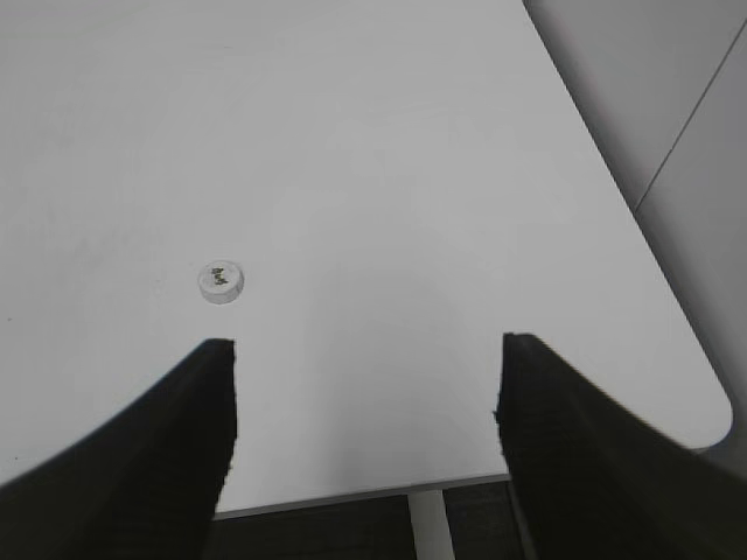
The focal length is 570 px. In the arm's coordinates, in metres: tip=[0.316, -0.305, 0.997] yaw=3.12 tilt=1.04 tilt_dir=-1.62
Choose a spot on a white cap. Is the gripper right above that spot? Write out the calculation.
White cap: pixel (222, 279)
Spot straight below the gripper: (342, 556)
Offset right in the picture ≈ -0.086 m
Offset up in the picture ≈ 0.170 m
Picture right, in the arm's axes = (cos(yaw), sin(yaw)) = (cos(3.12), sin(3.12)) = (-1.000, 0.022)
Picture up, in the arm's axes = (-sin(yaw), cos(yaw)) = (-0.022, -1.000)
Move = offset right * picture right + offset up * picture up = -0.086 * (-1.000, 0.022) + 0.170 * (-0.022, -1.000) = (0.082, -0.172) m
New position = tip + move = (0.316, -0.305) + (0.082, -0.172) = (0.398, -0.477) m
Distance to move = sqrt(0.082^2 + (-0.172)^2) = 0.191 m
Lined up (within 0.02 m)? 0.191 >= 0.02, so no
